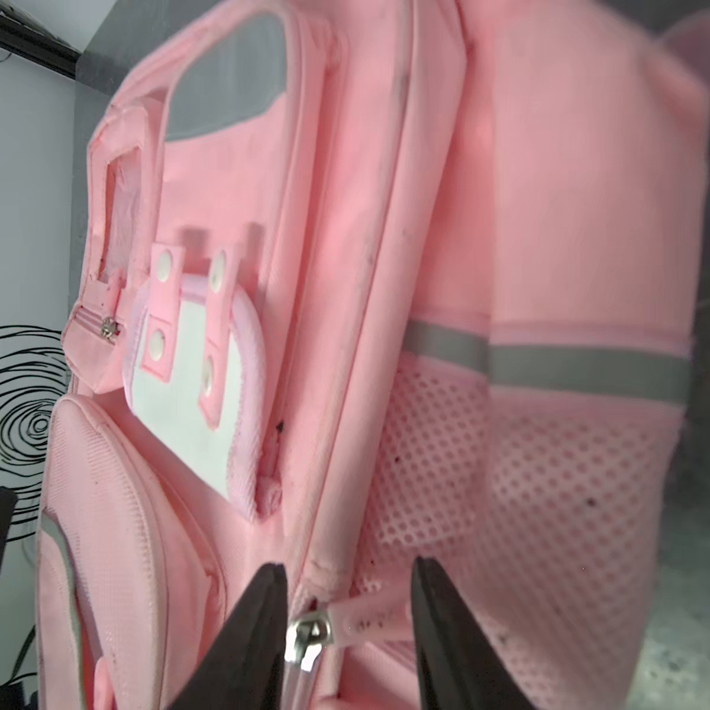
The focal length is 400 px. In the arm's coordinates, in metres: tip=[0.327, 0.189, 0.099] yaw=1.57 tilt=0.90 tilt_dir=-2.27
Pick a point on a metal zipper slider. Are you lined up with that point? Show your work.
Metal zipper slider: at (310, 632)
Going straight down, the gripper lands at: (400, 548)
Offset right in the picture ≈ -0.013 m
Offset up in the picture ≈ -0.018 m
Picture right, in the arm's axes = (cos(yaw), sin(yaw)) = (cos(1.57), sin(1.57)) = (0.001, 1.000)
Picture up, in the arm's axes = (-sin(yaw), cos(yaw)) = (-1.000, 0.001)
Move = offset right × picture right + offset up × picture up = -0.013 × (0.001, 1.000) + (-0.018) × (-1.000, 0.001) = (0.018, -0.013) m
New position = tip + move = (0.327, 0.189) + (0.018, -0.013) = (0.345, 0.176) m
Distance to move = √(0.018² + (-0.013)²) = 0.022 m
Lined up (within 0.02 m)? 0.022 ≥ 0.02, so no
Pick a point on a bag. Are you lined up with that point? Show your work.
Bag: at (377, 336)
Going straight down, the gripper lands at: (400, 548)
Offset right in the picture ≈ 0.002 m
Offset up in the picture ≈ 0.055 m
Picture right, in the arm's axes = (cos(yaw), sin(yaw)) = (cos(1.57), sin(1.57)) = (0.001, 1.000)
Picture up, in the arm's axes = (-sin(yaw), cos(yaw)) = (-1.000, 0.001)
Move = offset right × picture right + offset up × picture up = 0.002 × (0.001, 1.000) + 0.055 × (-1.000, 0.001) = (-0.055, 0.002) m
New position = tip + move = (0.327, 0.189) + (-0.055, 0.002) = (0.272, 0.191) m
Distance to move = √((-0.055)² + 0.002²) = 0.055 m
Lined up (within 0.02 m)? 0.055 ≥ 0.02, so no
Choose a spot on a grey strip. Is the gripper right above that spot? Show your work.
Grey strip: at (49, 526)
Going straight down, the gripper lands at: (400, 548)
Offset right in the picture ≈ -0.239 m
Offset up in the picture ≈ -0.040 m (measured parallel to the ground, though from here the point appears above the landing spot)
Picture right, in the arm's axes = (cos(yaw), sin(yaw)) = (cos(1.57), sin(1.57)) = (0.001, 1.000)
Picture up, in the arm's axes = (-sin(yaw), cos(yaw)) = (-1.000, 0.001)
Move = offset right × picture right + offset up × picture up = -0.239 × (0.001, 1.000) + (-0.040) × (-1.000, 0.001) = (0.040, -0.239) m
New position = tip + move = (0.327, 0.189) + (0.040, -0.239) = (0.367, -0.050) m
Distance to move = √(0.040² + (-0.239)²) = 0.242 m
Lined up (within 0.02 m)? 0.242 ≥ 0.02, so no
